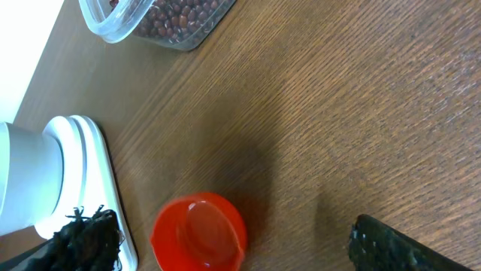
**What's the range from the camera to the scoop seen at (199,235)? Answer in a sentence.**
Relative to the camera, the scoop seen at (199,235) sits at a depth of 15.1cm.

**how far is the scale seen at (89,192) away from the gripper tips
Answer in a sentence.**
The straight-line distance between the gripper tips and the scale seen at (89,192) is 22.1cm.

**Tell me how to nudge the arm so it's aiming right at the scoop seen at (199,235). Answer in a sentence.**
Getting the TCP in line with the scoop seen at (199,235) takes 2.4cm to the left and 4.8cm down.

